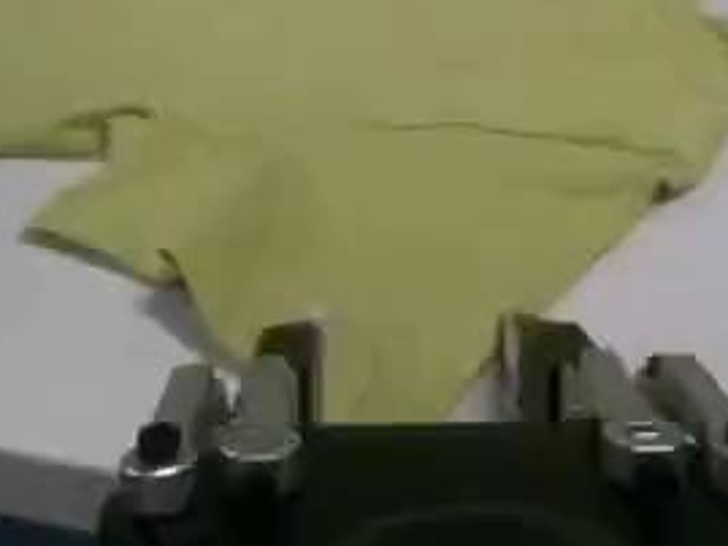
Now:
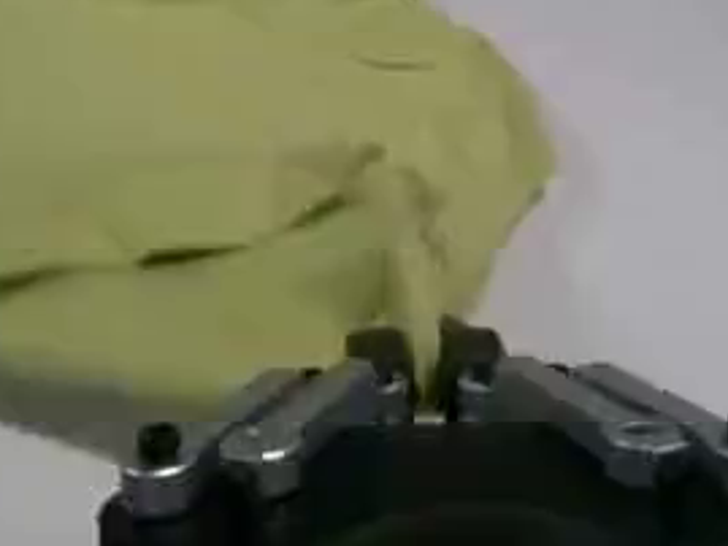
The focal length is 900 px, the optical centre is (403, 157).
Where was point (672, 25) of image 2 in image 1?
out of view
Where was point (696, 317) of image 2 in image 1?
out of view
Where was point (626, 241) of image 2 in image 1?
out of view
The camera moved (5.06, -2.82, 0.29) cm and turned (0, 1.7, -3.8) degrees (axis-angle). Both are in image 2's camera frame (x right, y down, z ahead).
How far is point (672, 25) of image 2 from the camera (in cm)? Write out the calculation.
Match in image 1: out of view, so can't triangulate
Depth by eye ≈ 52.6 cm
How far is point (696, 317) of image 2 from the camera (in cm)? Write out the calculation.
Match in image 1: out of view, so can't triangulate
Depth by eye ≈ 30.3 cm
